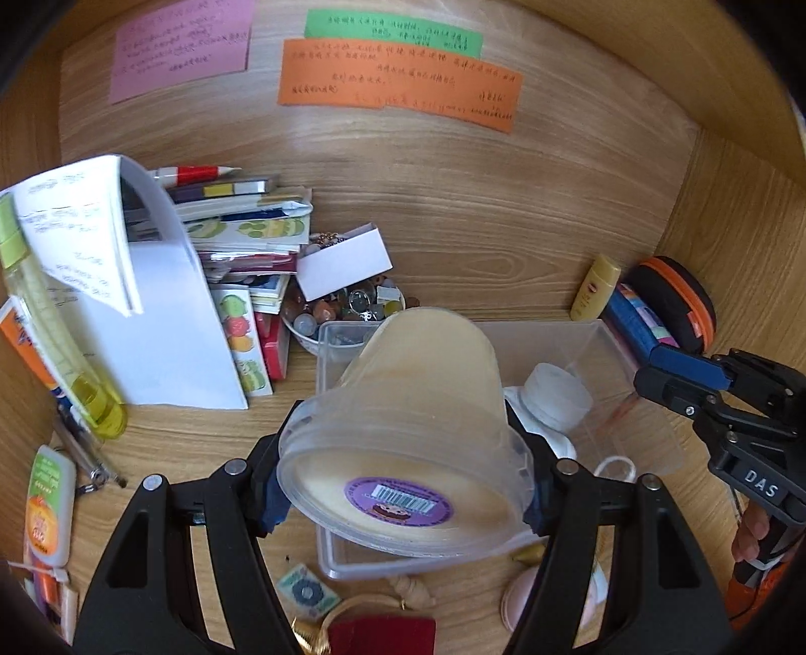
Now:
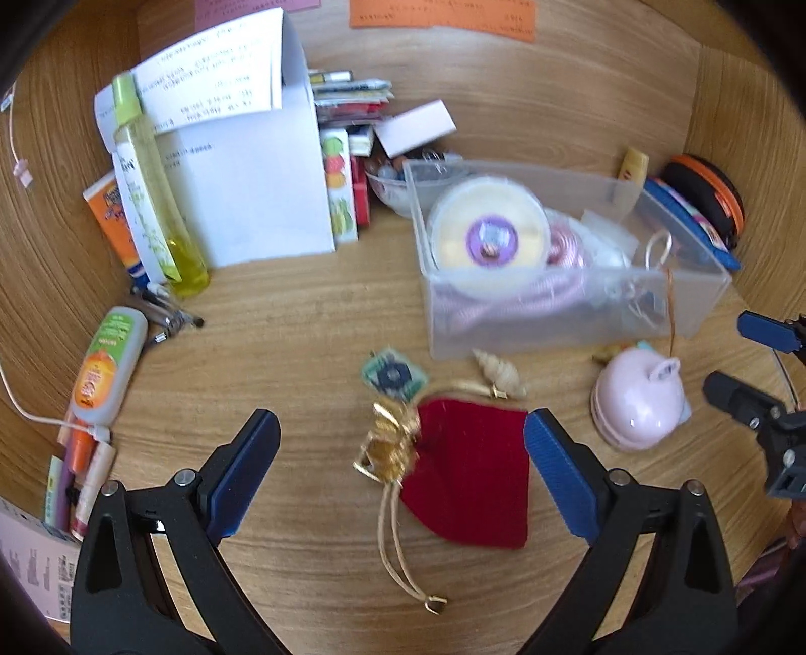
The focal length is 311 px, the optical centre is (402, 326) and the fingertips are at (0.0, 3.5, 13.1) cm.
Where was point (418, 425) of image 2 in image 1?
[328, 647]
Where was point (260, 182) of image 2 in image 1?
[157, 339]
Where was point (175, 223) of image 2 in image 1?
[79, 372]
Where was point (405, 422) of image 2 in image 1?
[317, 646]
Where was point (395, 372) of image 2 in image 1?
[308, 590]
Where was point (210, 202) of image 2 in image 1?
[115, 342]
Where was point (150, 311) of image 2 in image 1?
[76, 453]
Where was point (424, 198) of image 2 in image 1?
[344, 358]
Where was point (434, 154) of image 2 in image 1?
[364, 294]
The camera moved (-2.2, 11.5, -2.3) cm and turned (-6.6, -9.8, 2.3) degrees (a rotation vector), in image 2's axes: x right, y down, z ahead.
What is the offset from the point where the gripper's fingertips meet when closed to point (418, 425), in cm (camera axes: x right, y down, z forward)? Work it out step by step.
Match in image 1: (328, 647)
Lens distortion: too large to triangulate
Depth by eye ≈ 13.6 cm
Right of the camera ≈ 0.7 cm
Down from the camera ≈ 4.5 cm
From the fingertips = (right, down, depth) − fingertips = (0.7, 4.5, 13.6) − (0.0, 3.5, 13.1) = (0.7, 1.0, 0.5) cm
If I closed now, would that point be between the fingertips? maybe
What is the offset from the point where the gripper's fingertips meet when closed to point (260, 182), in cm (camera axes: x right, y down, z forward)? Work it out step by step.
Match in image 1: (157, 339)
Lens distortion: too large to triangulate
Depth by eye ≈ 21.8 cm
Right of the camera ≈ -11.8 cm
Down from the camera ≈ -11.9 cm
From the fingertips = (right, down, depth) − fingertips = (-11.8, -11.9, 21.8) − (0.0, 3.5, 13.1) = (-11.8, -15.4, 8.7) cm
If I closed now, would that point be between the fingertips? no
